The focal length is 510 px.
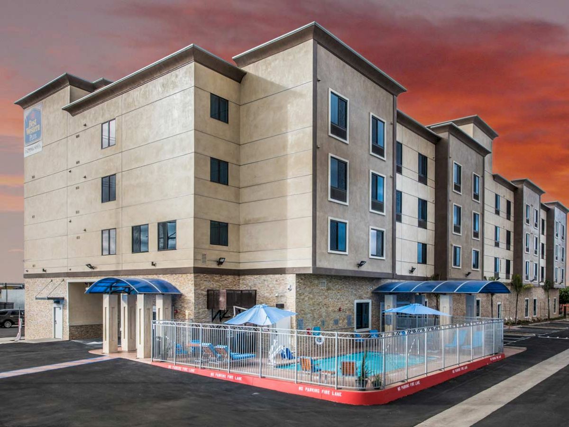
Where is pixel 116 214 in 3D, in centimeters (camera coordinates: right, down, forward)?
(-1023, 4, 3130)

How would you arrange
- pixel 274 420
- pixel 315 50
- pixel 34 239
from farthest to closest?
pixel 34 239 → pixel 315 50 → pixel 274 420

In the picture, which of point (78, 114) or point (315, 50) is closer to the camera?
point (315, 50)

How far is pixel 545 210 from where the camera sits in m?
72.6

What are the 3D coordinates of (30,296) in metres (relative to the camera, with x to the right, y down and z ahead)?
(-18.69, 6.12, 37.84)

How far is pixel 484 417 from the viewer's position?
14977 millimetres

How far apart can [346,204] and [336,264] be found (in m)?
3.48

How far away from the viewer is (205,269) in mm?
26578

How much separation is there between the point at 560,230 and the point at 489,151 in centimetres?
3802

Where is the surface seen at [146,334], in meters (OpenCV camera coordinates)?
(-6.21, 5.44, 23.19)

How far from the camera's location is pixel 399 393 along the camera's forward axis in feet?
57.1

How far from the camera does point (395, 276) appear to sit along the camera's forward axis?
33.5 meters

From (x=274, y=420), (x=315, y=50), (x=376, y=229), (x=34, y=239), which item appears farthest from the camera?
(x=34, y=239)

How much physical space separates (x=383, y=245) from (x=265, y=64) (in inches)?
514

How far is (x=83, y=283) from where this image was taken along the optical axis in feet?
111

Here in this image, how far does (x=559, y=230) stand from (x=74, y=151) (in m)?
70.0

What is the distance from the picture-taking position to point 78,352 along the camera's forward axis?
1024 inches

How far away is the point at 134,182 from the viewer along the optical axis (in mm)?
30188

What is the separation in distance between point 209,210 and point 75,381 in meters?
11.2

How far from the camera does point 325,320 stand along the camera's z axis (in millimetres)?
27422

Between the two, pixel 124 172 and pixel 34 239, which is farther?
pixel 34 239

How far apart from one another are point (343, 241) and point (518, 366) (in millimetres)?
10549

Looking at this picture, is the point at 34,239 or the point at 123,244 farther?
the point at 34,239
